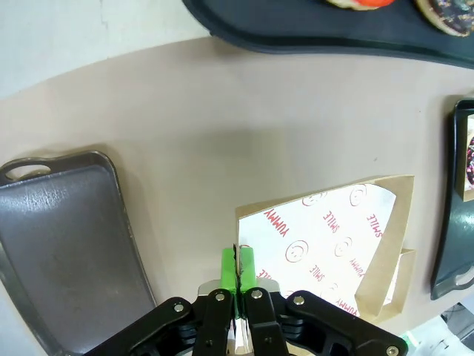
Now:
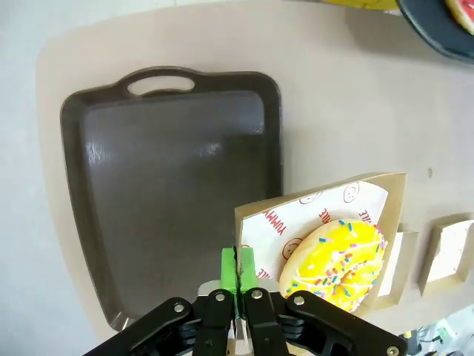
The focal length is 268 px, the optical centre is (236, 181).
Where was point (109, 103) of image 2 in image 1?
[1, 187]
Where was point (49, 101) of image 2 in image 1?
out of view
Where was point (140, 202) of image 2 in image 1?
[42, 267]
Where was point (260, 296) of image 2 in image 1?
on the gripper
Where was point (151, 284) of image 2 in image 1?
[72, 330]
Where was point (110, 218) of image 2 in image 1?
[27, 279]
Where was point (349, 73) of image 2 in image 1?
[198, 122]
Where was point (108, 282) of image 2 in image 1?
[42, 328]
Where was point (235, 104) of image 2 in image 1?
[87, 178]
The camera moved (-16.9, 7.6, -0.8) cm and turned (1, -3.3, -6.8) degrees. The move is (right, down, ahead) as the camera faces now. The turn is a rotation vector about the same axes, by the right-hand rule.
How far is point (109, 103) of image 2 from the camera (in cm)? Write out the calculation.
Match in image 1: (1, 187)
Lens distortion: too large to triangulate
Estimated depth ~ 32.0 cm
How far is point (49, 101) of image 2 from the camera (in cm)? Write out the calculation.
Match in image 1: out of view, so can't triangulate
Estimated depth ~ 31.9 cm
